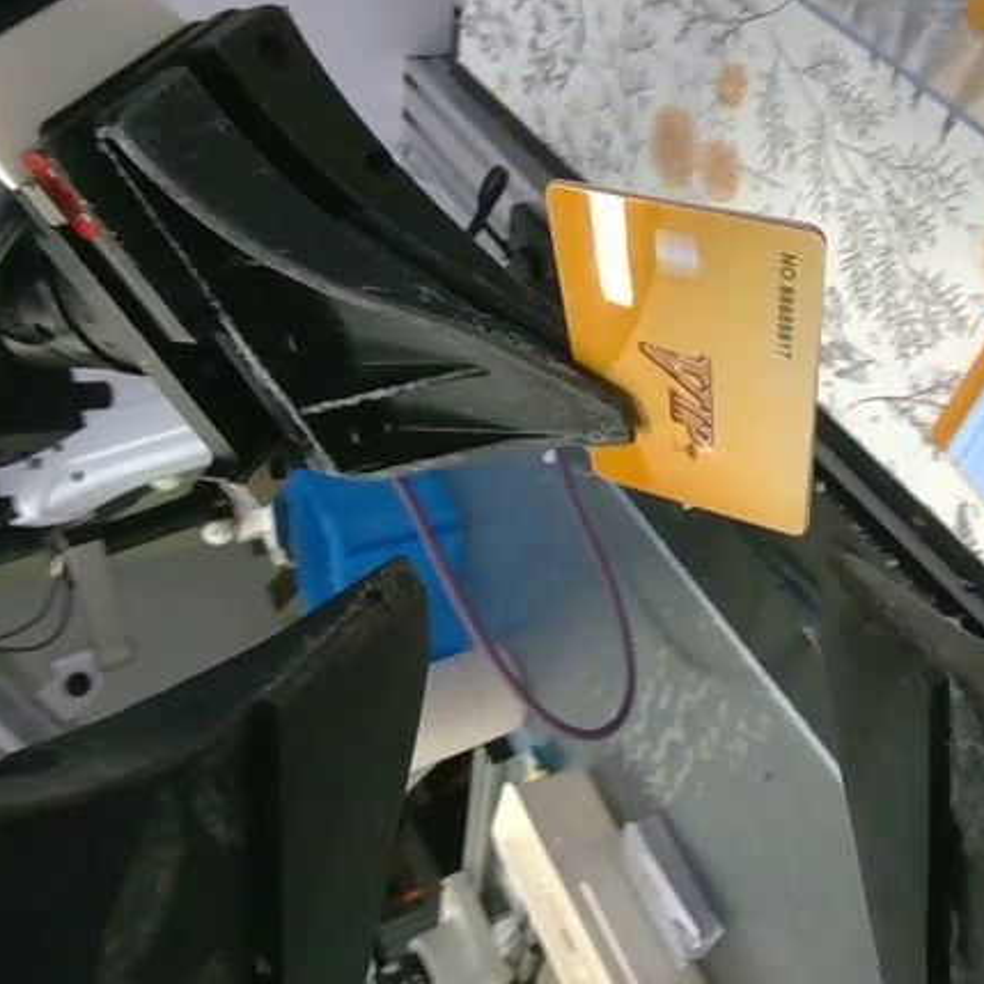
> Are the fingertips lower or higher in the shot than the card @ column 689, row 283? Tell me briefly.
The fingertips are lower in the shot.
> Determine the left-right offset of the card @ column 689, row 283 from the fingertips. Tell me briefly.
0.5 inches right or so.
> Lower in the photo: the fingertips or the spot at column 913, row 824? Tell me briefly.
The spot at column 913, row 824 is lower in the photo.
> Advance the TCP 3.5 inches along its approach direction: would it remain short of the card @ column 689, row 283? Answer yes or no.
no
